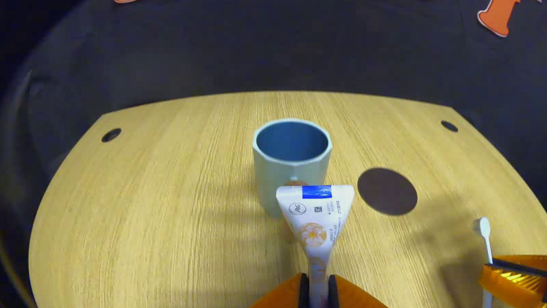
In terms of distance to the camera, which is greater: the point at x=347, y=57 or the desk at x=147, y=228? point at x=347, y=57
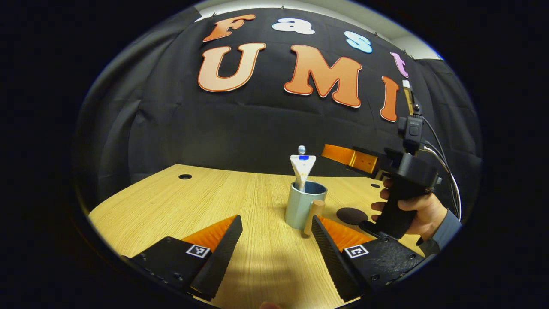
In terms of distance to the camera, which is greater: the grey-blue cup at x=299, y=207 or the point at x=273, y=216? point at x=273, y=216
